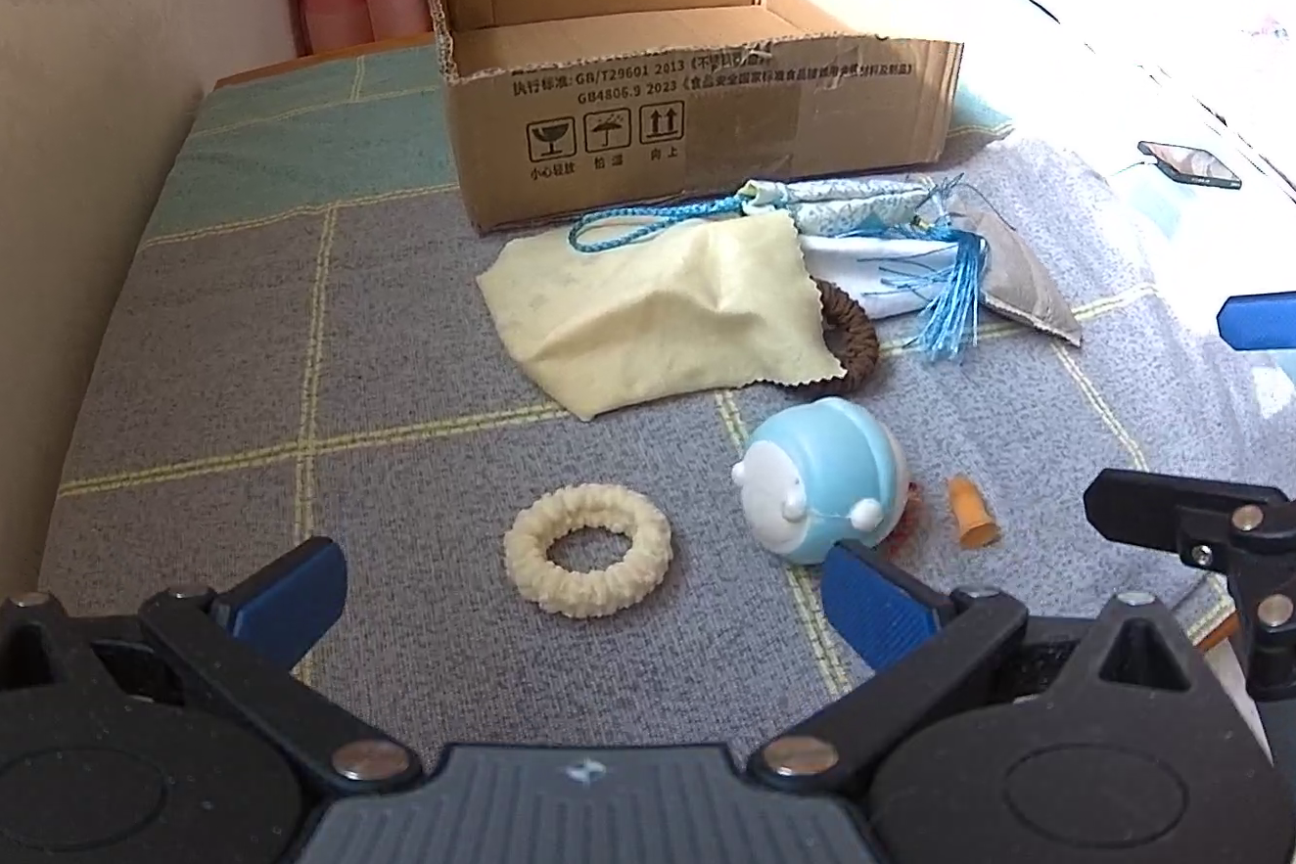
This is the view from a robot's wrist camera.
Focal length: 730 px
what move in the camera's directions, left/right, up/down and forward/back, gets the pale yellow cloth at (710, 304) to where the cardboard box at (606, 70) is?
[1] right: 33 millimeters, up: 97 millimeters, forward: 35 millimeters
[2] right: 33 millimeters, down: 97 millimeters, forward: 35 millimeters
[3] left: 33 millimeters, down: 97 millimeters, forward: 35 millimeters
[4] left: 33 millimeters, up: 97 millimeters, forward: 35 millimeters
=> 4
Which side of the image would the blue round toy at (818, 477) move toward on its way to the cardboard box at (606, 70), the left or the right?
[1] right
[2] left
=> 2
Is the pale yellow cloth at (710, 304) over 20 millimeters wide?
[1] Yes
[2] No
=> 1
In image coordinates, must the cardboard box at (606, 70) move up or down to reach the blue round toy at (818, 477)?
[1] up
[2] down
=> 2
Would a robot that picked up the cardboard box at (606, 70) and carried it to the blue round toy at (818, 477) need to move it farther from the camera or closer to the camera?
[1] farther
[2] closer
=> 2
